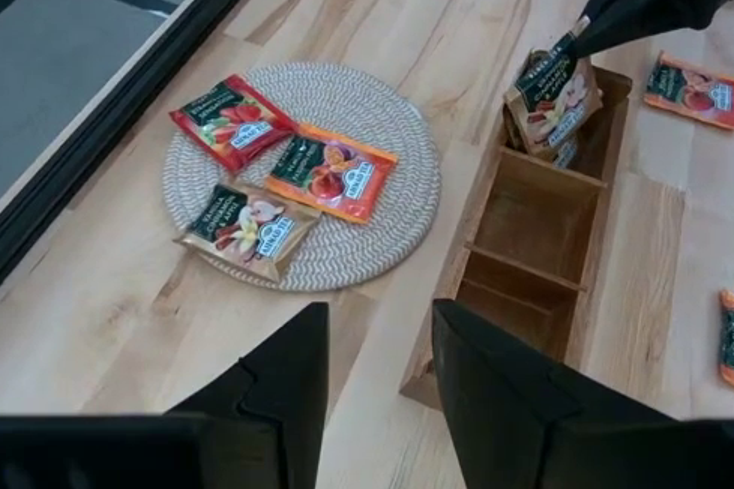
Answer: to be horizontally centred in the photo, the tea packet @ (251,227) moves right.
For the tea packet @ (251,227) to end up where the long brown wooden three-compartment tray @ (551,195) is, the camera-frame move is 0.200 m right, 0.022 m up and 0.009 m forward.
